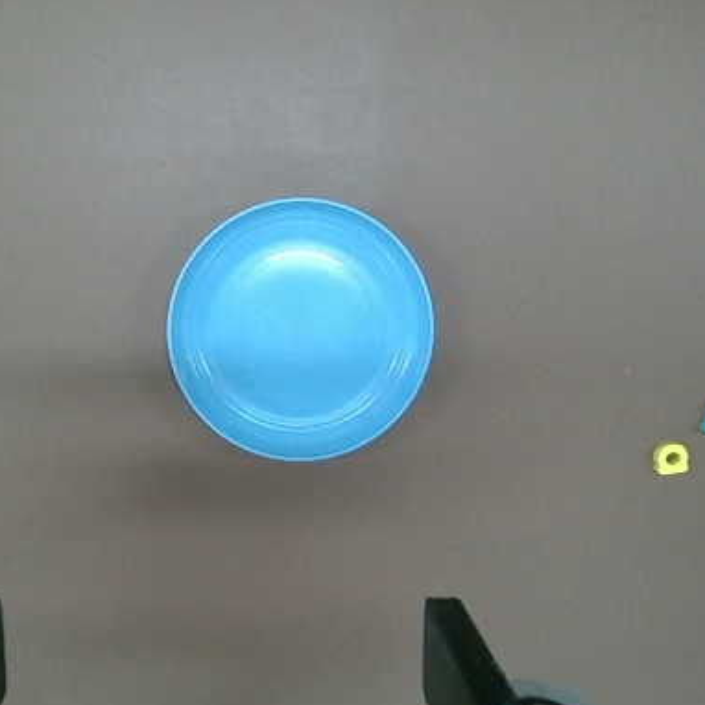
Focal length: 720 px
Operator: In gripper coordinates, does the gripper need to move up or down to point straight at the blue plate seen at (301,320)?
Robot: up
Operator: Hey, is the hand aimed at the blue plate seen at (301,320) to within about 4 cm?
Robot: No.
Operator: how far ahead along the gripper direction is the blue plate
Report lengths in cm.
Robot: 39.2
